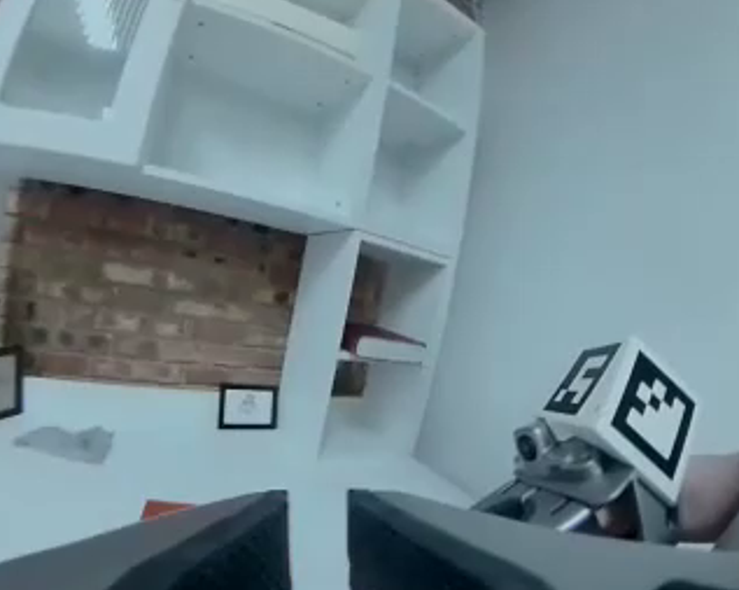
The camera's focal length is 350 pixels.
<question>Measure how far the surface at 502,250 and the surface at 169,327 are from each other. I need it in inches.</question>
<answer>About 38.3 in apart.</answer>
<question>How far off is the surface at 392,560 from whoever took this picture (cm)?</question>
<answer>Roughly 8.4 cm.</answer>
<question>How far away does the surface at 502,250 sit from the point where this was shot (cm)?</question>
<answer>It's 108.2 cm away.</answer>
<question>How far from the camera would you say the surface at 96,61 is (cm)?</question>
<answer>The depth is 51.1 cm.</answer>
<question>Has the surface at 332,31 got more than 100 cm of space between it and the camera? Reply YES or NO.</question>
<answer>NO</answer>
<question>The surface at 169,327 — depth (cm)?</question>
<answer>Around 77.4 cm.</answer>
